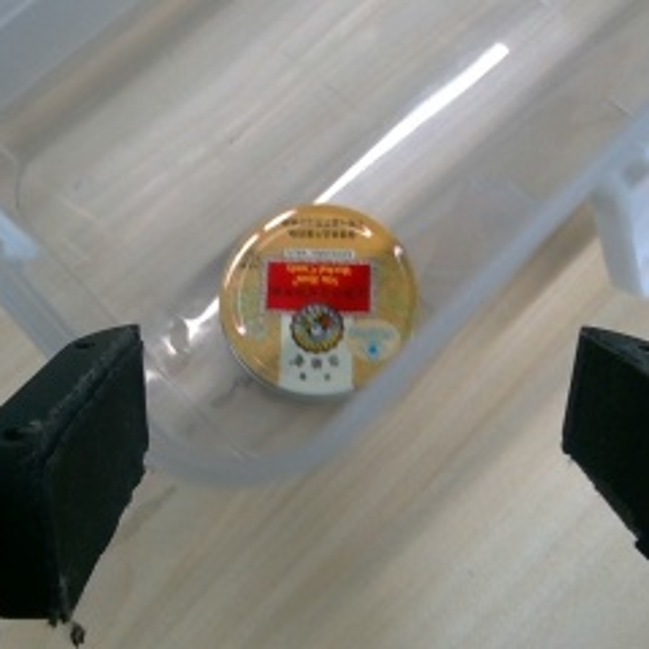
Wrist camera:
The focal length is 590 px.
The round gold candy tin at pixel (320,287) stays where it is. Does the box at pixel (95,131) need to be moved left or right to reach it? Right.
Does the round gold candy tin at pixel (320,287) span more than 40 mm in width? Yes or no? Yes.
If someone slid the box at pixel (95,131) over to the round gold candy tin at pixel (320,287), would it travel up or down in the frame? Down.
